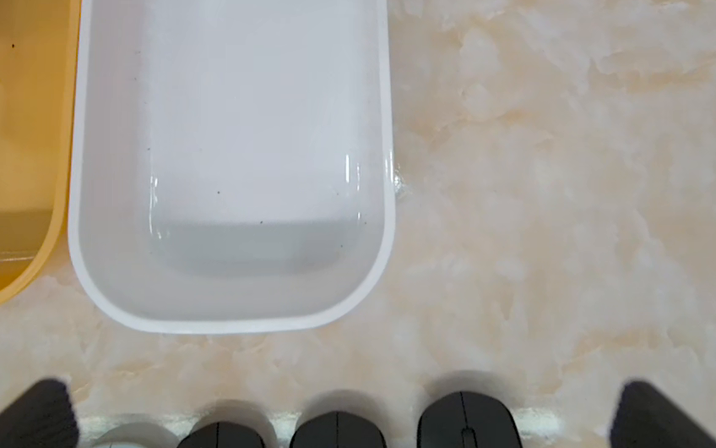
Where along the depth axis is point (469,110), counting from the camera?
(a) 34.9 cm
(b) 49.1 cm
(a) 34.9 cm
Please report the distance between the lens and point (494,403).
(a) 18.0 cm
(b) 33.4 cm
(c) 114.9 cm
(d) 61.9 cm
(b) 33.4 cm
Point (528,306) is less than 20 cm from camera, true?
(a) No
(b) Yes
(a) No
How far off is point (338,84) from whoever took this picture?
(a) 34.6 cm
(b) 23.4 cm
(a) 34.6 cm
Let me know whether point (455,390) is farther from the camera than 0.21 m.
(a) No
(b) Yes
(b) Yes
